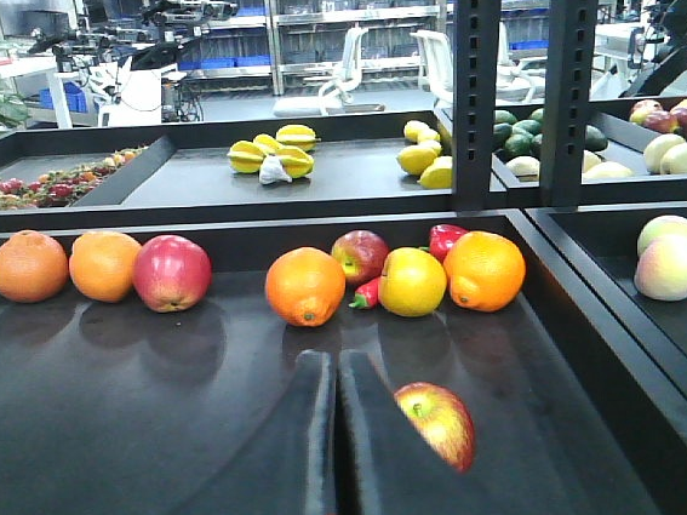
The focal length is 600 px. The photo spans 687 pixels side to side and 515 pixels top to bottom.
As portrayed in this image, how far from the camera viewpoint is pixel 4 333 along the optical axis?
0.744 meters

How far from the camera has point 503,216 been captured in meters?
0.831

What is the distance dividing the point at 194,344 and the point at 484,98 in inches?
19.29

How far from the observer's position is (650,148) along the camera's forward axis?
3.719ft

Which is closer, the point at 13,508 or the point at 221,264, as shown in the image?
the point at 13,508

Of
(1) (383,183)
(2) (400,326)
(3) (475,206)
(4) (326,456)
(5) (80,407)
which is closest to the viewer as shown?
(4) (326,456)

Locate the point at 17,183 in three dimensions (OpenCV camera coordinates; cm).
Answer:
(-68.6, -15.6, 126.3)

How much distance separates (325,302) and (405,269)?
0.099 metres

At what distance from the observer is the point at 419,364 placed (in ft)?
2.079

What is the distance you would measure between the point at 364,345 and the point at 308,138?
885mm

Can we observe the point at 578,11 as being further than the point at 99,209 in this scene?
No

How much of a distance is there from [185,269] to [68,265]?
20.8 cm

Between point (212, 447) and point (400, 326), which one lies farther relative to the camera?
point (400, 326)

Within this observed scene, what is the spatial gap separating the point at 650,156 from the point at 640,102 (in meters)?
0.427

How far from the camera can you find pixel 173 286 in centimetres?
73.0

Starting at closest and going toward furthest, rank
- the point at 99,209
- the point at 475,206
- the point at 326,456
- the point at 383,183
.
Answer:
the point at 326,456, the point at 475,206, the point at 99,209, the point at 383,183

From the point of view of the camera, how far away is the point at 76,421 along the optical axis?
22.64 inches

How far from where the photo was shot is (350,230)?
84.5 centimetres

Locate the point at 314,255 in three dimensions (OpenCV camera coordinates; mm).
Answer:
(-34, -2, 706)

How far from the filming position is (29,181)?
1.389 meters

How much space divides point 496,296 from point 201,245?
16.34 inches

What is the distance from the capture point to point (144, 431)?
1.817 feet

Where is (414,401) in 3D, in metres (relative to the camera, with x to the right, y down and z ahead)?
(0.053, 0.108, 0.448)
